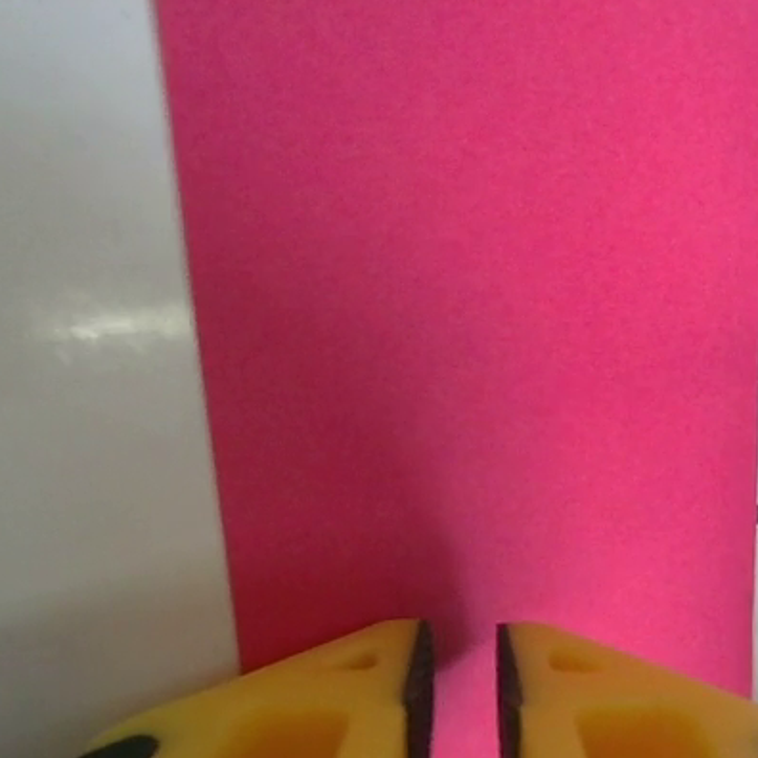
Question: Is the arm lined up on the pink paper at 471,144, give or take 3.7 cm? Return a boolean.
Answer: false

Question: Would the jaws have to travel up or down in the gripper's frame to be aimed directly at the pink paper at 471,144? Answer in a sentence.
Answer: It's up.

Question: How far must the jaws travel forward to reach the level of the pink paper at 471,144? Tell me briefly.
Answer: Still 2.5 cm.

